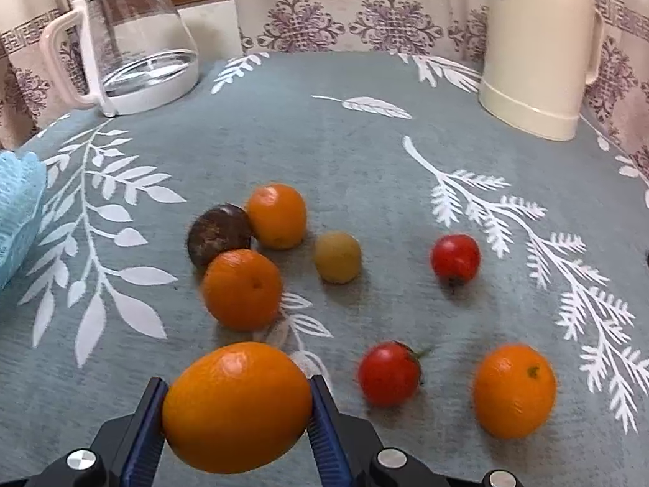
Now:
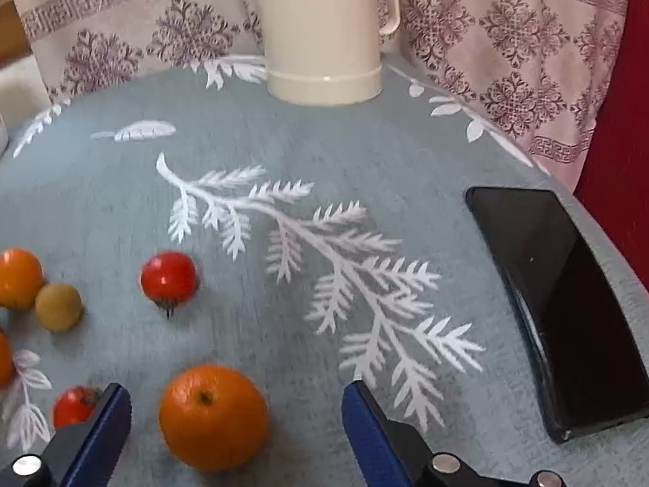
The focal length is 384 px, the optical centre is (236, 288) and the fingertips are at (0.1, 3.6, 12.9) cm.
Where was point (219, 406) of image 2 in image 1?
[542, 381]
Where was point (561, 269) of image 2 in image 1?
out of view
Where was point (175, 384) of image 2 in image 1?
[494, 355]
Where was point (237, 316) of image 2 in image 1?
[511, 309]
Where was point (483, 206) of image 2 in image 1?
out of view
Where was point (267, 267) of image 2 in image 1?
[530, 272]
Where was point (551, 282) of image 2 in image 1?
out of view
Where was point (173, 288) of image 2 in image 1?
[468, 269]
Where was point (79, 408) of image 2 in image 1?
[402, 361]
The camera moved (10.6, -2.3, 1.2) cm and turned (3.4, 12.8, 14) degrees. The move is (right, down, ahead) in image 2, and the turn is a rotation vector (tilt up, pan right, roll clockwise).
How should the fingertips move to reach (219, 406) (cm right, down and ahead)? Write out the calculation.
Same point in image 1: (542, 381)
Lens distortion: too large to triangulate
Depth ≈ 12.4 cm
Right of the camera ≈ -0.6 cm
Down from the camera ≈ 4.0 cm
From the fingertips = (right, down, depth) - fingertips = (-0.6, 4.0, 12.4) - (0.1, 3.6, 12.9) = (-0.7, 0.4, -0.5) cm
Between the fingers? yes
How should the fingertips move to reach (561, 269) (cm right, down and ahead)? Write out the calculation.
Same point in image 1: out of view, so can't triangulate
Depth ≈ 15.4 cm
Right of the camera ≈ 17.9 cm
Down from the camera ≈ -1.1 cm
From the fingertips = (right, down, depth) - fingertips = (17.9, -1.1, 15.4) - (0.1, 3.6, 12.9) = (17.8, -4.7, 2.5) cm
Between the fingers? no
